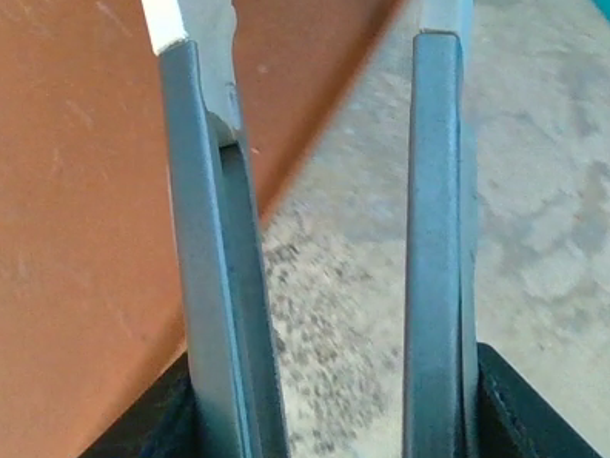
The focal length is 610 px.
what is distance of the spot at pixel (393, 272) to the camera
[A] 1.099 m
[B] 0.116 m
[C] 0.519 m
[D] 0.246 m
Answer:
D
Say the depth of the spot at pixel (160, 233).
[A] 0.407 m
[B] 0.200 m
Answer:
B
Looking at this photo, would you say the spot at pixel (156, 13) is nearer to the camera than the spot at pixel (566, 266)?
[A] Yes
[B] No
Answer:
A
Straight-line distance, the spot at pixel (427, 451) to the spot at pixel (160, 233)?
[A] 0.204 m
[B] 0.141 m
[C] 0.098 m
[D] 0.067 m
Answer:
B
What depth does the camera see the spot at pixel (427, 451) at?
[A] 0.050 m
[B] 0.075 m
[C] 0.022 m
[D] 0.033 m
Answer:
B
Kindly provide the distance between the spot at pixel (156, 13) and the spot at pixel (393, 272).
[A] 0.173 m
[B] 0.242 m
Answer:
A
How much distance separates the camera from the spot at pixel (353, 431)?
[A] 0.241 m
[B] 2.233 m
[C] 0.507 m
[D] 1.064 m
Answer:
A
